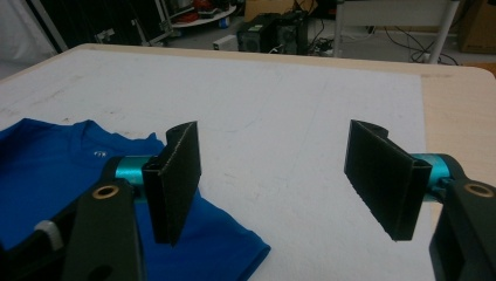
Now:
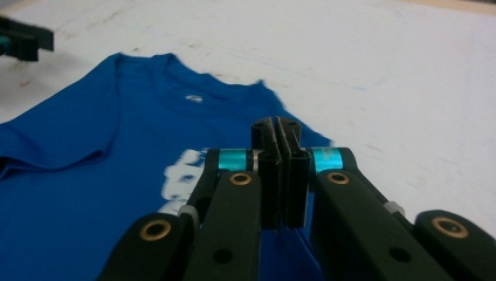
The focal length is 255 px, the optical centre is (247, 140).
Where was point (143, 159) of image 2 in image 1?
[44, 206]
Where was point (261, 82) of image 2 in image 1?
[152, 135]
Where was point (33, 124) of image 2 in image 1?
out of view
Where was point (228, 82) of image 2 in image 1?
[132, 138]
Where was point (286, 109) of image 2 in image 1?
hidden
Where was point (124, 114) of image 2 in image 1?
[40, 172]
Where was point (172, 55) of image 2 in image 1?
[91, 121]
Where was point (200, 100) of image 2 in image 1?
[105, 154]
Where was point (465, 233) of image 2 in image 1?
on the gripper
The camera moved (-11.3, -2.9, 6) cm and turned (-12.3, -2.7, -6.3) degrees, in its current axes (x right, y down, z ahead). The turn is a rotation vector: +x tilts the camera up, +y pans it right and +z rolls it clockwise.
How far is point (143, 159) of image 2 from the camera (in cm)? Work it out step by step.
Same point in image 1: (44, 206)
Lens distortion: small
With the camera's turn undone = (44, 206) rotated by (12.3, 2.7, 6.3) degrees = (64, 128)
Disparity in x = 64 - 143 = -79 px
Pixels from centre = 64 - 247 = -183 px
Depth = (focal length * move right - pixels from centre * move ahead) / disparity = (255 * (-11.3) - (-183) * 6) / (-79) = (-2881.5 - (-1098)) / (-79) = -1783.5 / (-79) = 22.6 cm
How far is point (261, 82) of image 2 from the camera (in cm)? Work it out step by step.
Same point in image 1: (152, 135)
Lens distortion: small
With the camera's turn undone = (152, 135) rotated by (12.3, 2.7, 6.3) degrees = (167, 70)
Disparity in x = 167 - 261 = -94 px
Pixels from centre = 167 - 247 = -80 px
Depth = (focal length * move right - pixels from centre * move ahead) / disparity = (255 * (-11.3) - (-80) * 6) / (-94) = (-2881.5 - (-480)) / (-94) = -2401.5 / (-94) = 25.5 cm
